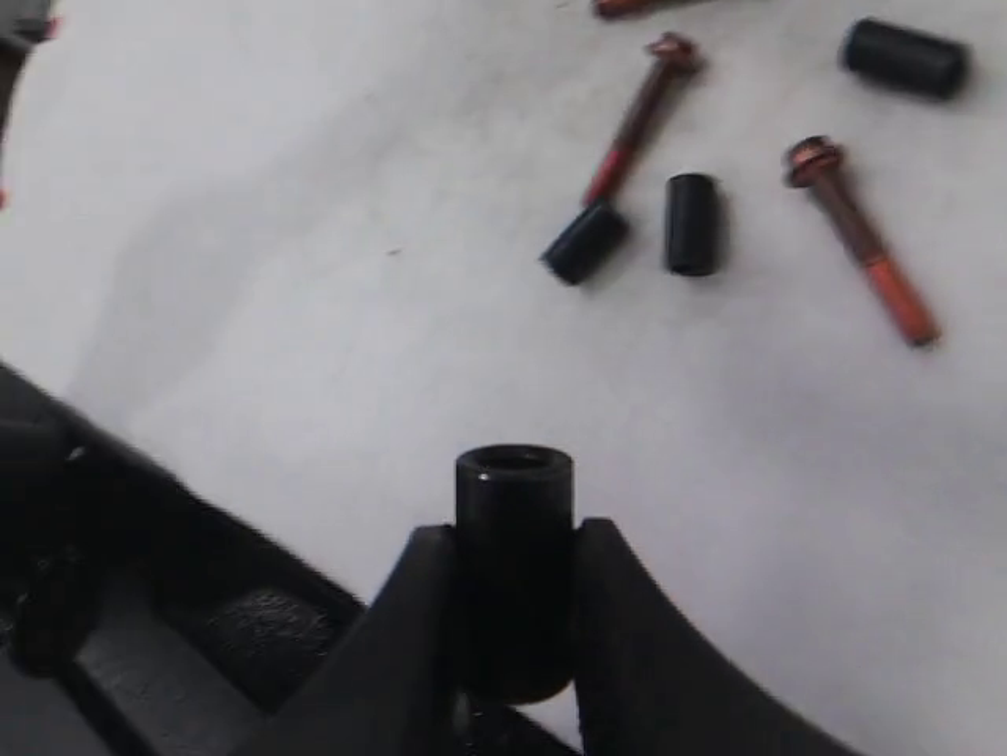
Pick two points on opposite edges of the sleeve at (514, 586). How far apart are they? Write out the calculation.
True size ≈ 3.6 cm
Edge pixels: (514, 444), (514, 704)
Size in the image = 704 − 444 = 260 px
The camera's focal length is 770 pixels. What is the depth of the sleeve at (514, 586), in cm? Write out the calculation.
Depth = focal length × true size ÷ size in the image = 770 × 3.6 ÷ 260 = 10.7 cm
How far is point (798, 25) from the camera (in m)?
0.275
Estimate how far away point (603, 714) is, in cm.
8.2
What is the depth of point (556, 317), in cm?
30.8
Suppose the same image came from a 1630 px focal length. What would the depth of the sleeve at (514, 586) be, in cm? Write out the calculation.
Depth = focal length × true size ÷ size in the image = 1630 × 3.6 ÷ 260 = 22.6 cm
